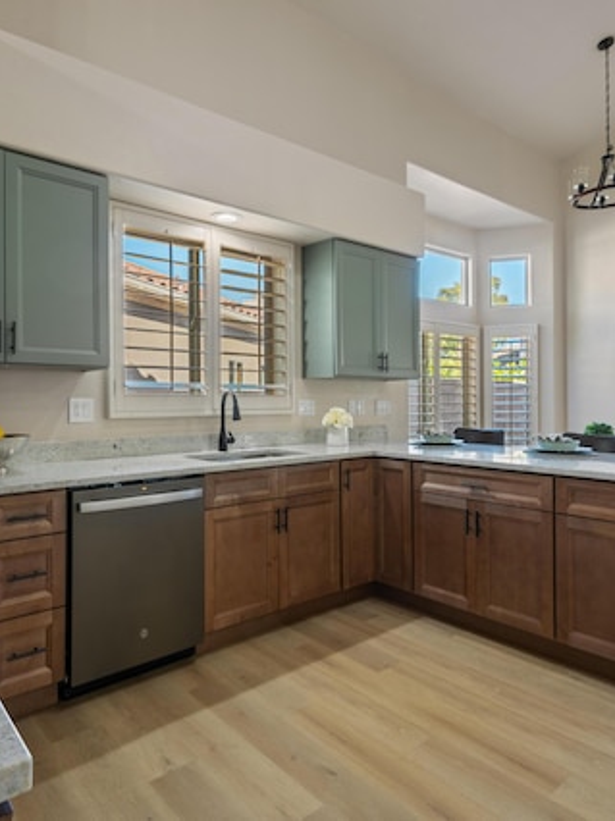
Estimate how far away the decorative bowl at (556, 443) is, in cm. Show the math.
Opposite edges: (529, 447), (582, 447)
Actual size ~ 28.2 cm
Apparent size = 582 - 529 = 53 px
Focal length ~ 570 px
Depth = focal length * actual size / apparent size = 570 * 28.2 / 53 = 303.3 cm
